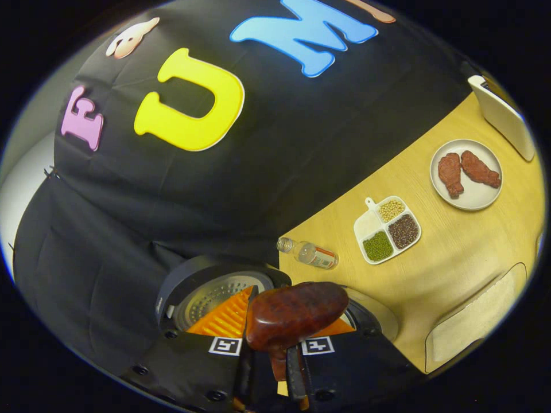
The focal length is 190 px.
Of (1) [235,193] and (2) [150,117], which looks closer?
(2) [150,117]

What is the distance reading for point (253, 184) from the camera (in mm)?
655

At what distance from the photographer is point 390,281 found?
1.120 ft

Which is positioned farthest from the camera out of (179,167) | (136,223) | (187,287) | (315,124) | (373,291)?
(136,223)

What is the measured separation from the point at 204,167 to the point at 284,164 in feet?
0.909

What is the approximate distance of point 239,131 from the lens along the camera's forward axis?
51.9 cm

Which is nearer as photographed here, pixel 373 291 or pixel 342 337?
pixel 342 337

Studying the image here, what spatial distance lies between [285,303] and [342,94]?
61.0 centimetres

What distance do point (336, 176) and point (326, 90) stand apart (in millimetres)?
350

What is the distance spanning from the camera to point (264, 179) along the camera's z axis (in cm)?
64.6

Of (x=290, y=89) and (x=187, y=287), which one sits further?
(x=290, y=89)

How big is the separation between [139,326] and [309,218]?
0.976m

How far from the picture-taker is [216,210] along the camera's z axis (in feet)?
2.392

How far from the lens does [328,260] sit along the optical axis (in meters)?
0.479

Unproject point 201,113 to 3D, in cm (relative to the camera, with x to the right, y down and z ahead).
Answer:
(-22.3, -32.4, 46.6)

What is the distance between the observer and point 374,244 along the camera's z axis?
42.6cm

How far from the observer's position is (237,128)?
512 millimetres

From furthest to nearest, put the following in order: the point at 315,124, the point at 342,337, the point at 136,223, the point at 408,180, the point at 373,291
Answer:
the point at 136,223, the point at 315,124, the point at 408,180, the point at 373,291, the point at 342,337

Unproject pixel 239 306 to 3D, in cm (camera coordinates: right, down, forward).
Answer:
(-2.2, 7.3, 10.1)

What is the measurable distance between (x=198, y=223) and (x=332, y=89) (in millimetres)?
787

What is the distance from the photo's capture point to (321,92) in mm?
440

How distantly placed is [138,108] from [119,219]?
2.153 ft

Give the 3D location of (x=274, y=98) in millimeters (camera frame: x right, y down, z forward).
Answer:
(1, -358, 453)
